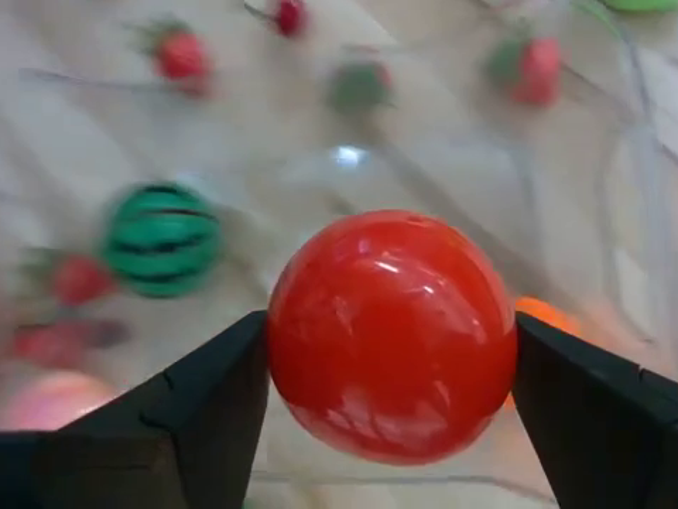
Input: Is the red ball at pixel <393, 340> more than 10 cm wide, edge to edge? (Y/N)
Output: N
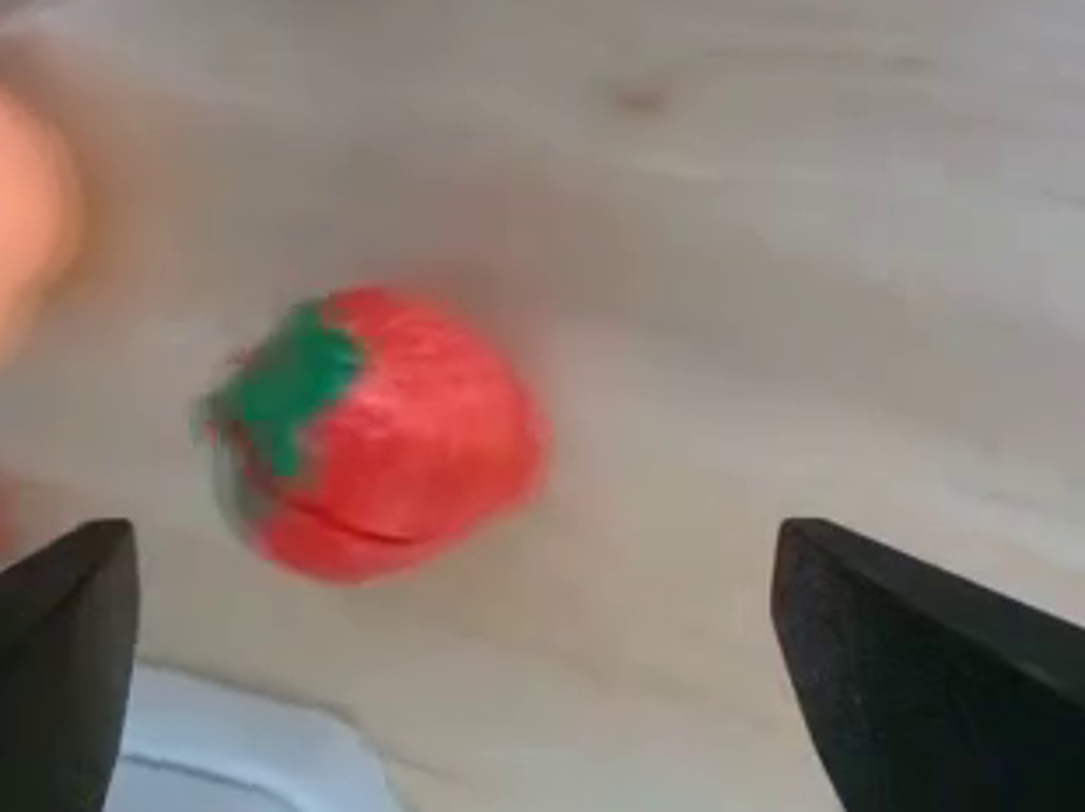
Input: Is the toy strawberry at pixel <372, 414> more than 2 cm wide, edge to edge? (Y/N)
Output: Y
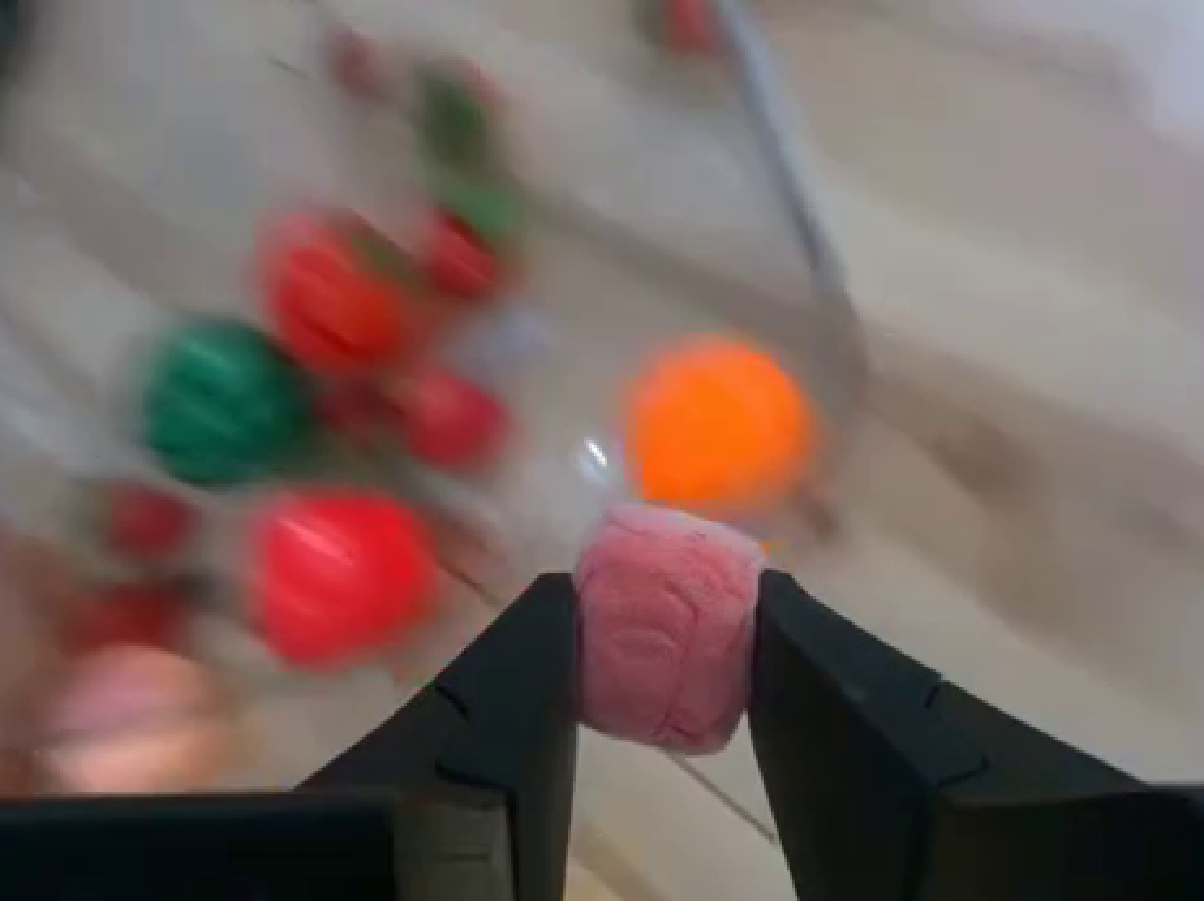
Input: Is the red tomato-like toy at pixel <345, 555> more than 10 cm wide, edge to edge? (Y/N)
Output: N
